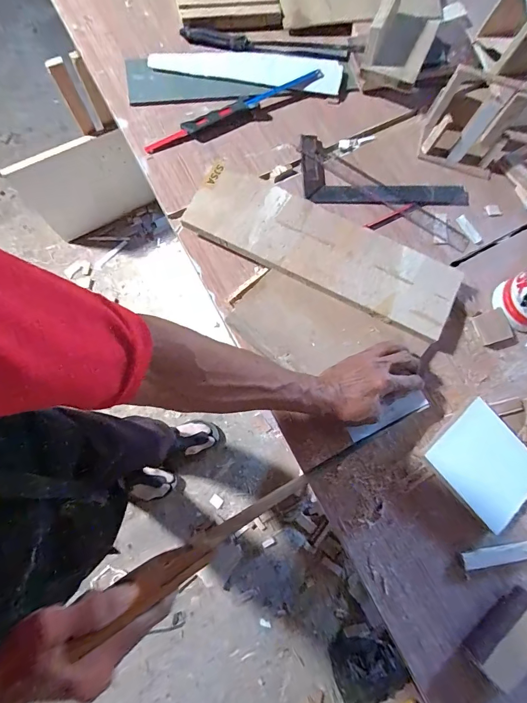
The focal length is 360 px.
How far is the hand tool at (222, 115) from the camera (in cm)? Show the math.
Edges: (144, 148), (321, 72)
Real span across the line of sight ~ 30.2 cm
Span in pixels = sqrt((321 - 144)**2 + (148 - 72)**2) = 193 px
Depth = focal length * real span / span in pixels = 360 * 30.2 / 193 = 56.3 cm
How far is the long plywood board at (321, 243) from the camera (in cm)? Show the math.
Edges: (197, 190), (452, 309)
Real span across the line of sight ~ 38.8 cm
Span in pixels = sqrt((452 - 197)**2 + (309 - 190)**2) = 281 px
Depth = focal length * real span / span in pixels = 360 * 38.8 / 281 = 49.7 cm
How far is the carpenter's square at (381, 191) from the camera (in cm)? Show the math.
Edges: (299, 146), (469, 204)
Real span across the line of sight ~ 27.8 cm
Span in pixels = sqrt((469 - 299)**2 + (204 - 146)**2) = 180 px
Depth = focal length * real span / span in pixels = 360 * 27.8 / 180 = 55.6 cm
